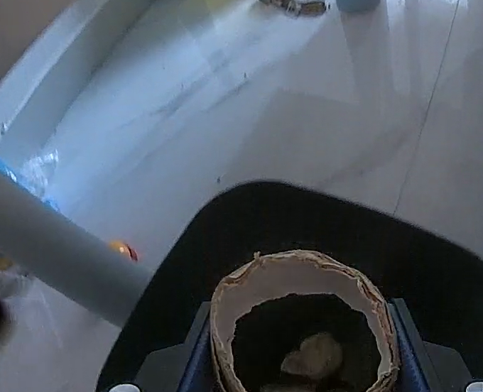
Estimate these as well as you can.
Estimate how far from the lens the bin located at column 460, row 287 is. Use centimeters. Digits only. Answer: 23.2
If I'm looking through this camera, how far away is the point at column 313, row 198 (centimeters)? Digits only. Answer: 27.8
What depth would a depth sensor at the camera report for the point at column 121, row 361 (centimeters)? Digits only. Answer: 27.3
Estimate how far from the lens the point at column 334, row 57 is. Use centimeters. Digits only. Answer: 72.0
Estimate how far from the lens the point at column 412, row 210 is. Use centimeters. Digits only. Answer: 54.6
Who is nearer to the camera, the point at column 337, row 48 or the point at column 77, row 104? Answer: point at column 337, row 48
